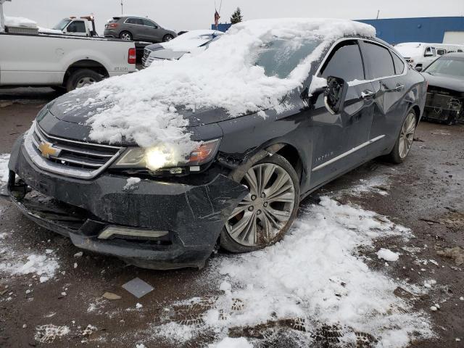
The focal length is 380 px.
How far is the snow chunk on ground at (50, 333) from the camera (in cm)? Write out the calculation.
Opposite edges: (34, 333), (69, 333)
Real size ≈ 19.4 cm
Size in pixels = 69 - 34 = 35 px
Depth = focal length × real size / size in pixels = 380 × 19.4 / 35 = 210.6 cm
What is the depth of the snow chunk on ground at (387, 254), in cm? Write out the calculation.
Opposite edges: (377, 251), (398, 259)
Real size ≈ 18.2 cm
Size in pixels = √((398 - 377)² + (259 - 251)²) = 22 px
Depth = focal length × real size / size in pixels = 380 × 18.2 / 22 = 314.4 cm
